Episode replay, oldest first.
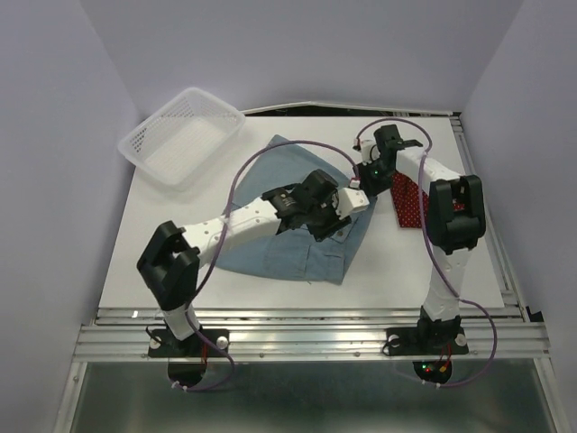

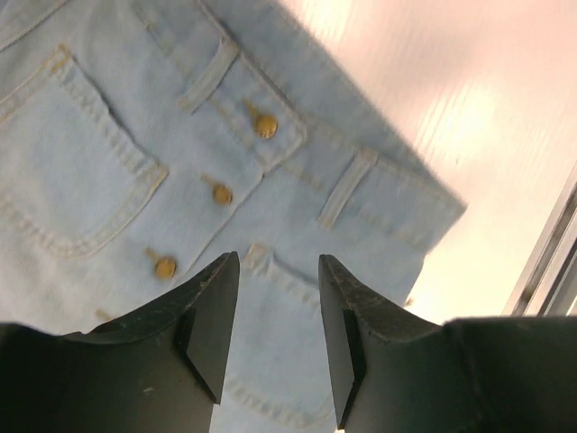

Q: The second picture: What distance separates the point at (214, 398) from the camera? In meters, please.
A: approx. 0.105 m
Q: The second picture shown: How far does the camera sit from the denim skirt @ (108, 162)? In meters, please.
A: approx. 0.268 m
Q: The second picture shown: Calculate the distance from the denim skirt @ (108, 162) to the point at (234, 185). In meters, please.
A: approx. 0.100 m
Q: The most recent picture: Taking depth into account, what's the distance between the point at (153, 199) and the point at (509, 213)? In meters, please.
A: approx. 0.265 m
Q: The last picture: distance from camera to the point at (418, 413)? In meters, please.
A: approx. 0.043 m
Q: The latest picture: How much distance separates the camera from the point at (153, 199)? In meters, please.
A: approx. 0.269 m
